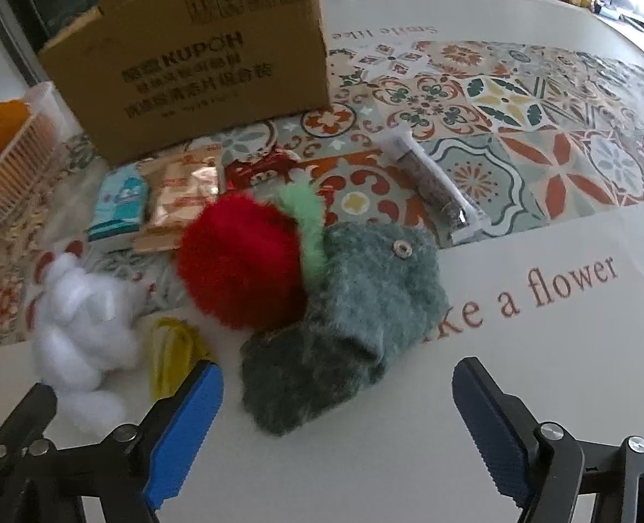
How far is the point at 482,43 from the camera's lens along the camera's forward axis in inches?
13.53

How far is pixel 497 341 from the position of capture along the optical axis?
17.6cm

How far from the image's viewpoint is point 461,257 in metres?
0.204

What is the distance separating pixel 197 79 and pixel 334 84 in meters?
0.141

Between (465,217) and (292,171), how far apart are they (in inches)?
5.22

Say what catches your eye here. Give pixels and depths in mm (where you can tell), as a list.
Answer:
- clear tube (436, 184)
- green tuft (311, 233): 178 mm

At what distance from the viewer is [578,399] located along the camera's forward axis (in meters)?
0.150

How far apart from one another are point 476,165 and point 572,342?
151 millimetres

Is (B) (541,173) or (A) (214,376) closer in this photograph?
(A) (214,376)

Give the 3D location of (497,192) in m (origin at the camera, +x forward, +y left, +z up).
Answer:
(0.225, -0.130, 0.052)

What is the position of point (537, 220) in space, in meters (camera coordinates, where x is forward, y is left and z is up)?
(0.210, -0.157, 0.031)

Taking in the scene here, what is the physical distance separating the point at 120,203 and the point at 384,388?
0.752 feet

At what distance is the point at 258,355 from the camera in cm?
18.2

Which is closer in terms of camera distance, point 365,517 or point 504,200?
point 365,517

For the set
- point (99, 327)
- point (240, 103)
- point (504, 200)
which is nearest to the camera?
point (99, 327)

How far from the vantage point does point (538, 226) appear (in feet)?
0.682

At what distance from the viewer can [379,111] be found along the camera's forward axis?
0.914 ft

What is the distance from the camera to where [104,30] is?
16.8 centimetres
